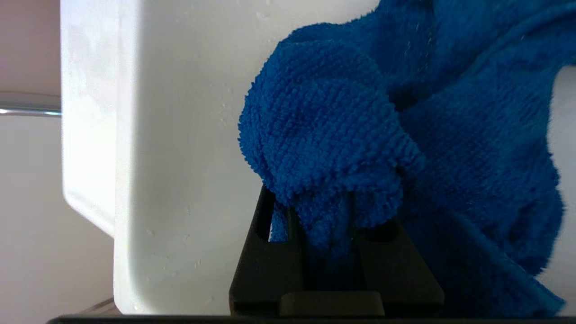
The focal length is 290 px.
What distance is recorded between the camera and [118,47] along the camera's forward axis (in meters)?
0.241

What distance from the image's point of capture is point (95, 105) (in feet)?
0.929

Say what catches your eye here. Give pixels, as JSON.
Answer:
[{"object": "sink basin", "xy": [180, 134]}, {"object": "blue towel", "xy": [359, 112]}]

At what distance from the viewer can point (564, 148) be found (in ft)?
0.450
